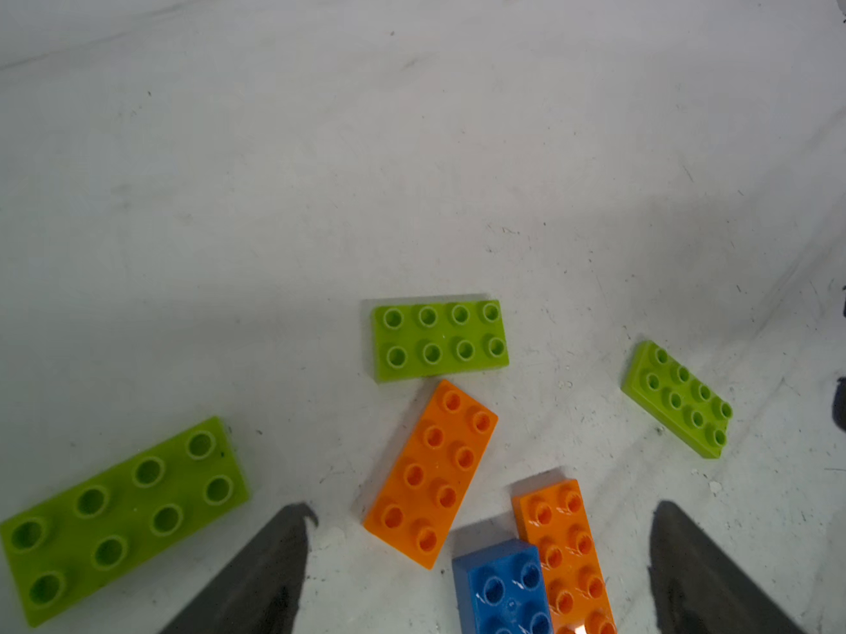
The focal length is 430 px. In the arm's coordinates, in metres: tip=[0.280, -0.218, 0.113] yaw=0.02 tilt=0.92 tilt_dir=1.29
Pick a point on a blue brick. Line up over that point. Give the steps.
Blue brick: at (498, 574)
Spot straight below the gripper: (367, 494)
Error right in the image ≈ 0.049 m
Error up in the image ≈ -0.026 m
Image right, in the arm's axes = (cos(yaw), sin(yaw)) = (cos(0.02), sin(0.02)) = (1.000, 0.020)
Image up, in the arm's axes = (-sin(yaw), cos(yaw)) = (-0.020, 1.000)
Move = error right × image right + error up × image up = 0.049 × (1.000, 0.020) + (-0.026) × (-0.020, 1.000) = (0.050, -0.025) m
New position = tip + move = (0.280, -0.218) + (0.050, -0.025) = (0.330, -0.243) m
Distance to move = √(0.050² + (-0.025)²) = 0.056 m
Lined up to begin with (within 0.02 m)? 0.056 ≥ 0.02, so no
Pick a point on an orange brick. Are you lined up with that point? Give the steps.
Orange brick: at (421, 496)
Spot straight below the gripper: (367, 494)
Error right in the image ≈ 0.020 m
Error up in the image ≈ 0.000 m
Image right, in the arm's axes = (cos(yaw), sin(yaw)) = (cos(0.02), sin(0.02)) = (1.000, 0.020)
Image up, in the arm's axes = (-sin(yaw), cos(yaw)) = (-0.020, 1.000)
Move = error right × image right + error up × image up = 0.020 × (1.000, 0.020) + 0.000 × (-0.020, 1.000) = (0.020, 0.000) m
New position = tip + move = (0.280, -0.218) + (0.020, 0.000) = (0.300, -0.218) m
Distance to move = √(0.020² + 0.000²) = 0.02000 m
Lined up (within 0.02 m)? 0.02000 ≥ 0.02, so no
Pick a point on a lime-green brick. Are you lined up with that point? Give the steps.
Lime-green brick: at (129, 512)
Spot straight below the gripper: (367, 494)
Error right in the image ≈ -0.081 m
Error up in the image ≈ -0.003 m
Image right, in the arm's axes = (cos(yaw), sin(yaw)) = (cos(0.02), sin(0.02)) = (1.000, 0.020)
Image up, in the arm's axes = (-sin(yaw), cos(yaw)) = (-0.020, 1.000)
Move = error right × image right + error up × image up = -0.081 × (1.000, 0.020) + (-0.003) × (-0.020, 1.000) = (-0.081, -0.005) m
New position = tip + move = (0.280, -0.218) + (-0.081, -0.005) = (0.199, -0.223) m
Distance to move = √((-0.081)² + (-0.005)²) = 0.081 m
Lined up (within 0.02 m)? 0.081 ≥ 0.02, so no
